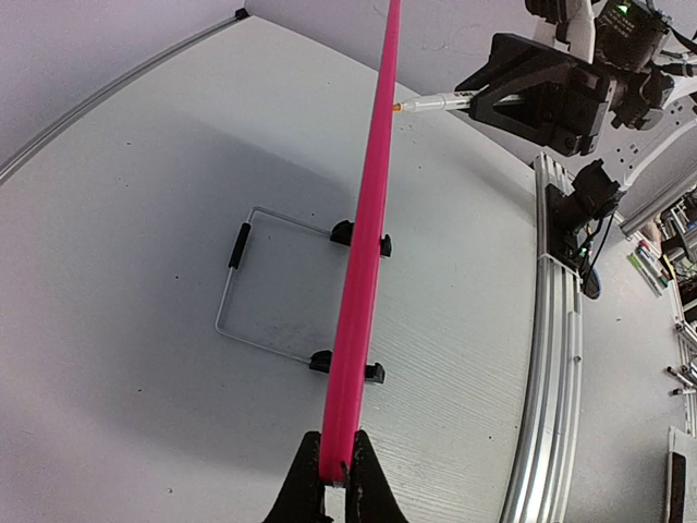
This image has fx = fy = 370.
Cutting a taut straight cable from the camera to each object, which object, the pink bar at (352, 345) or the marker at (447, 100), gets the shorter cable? the pink bar
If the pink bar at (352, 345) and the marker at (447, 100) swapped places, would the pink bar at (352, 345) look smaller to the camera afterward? yes
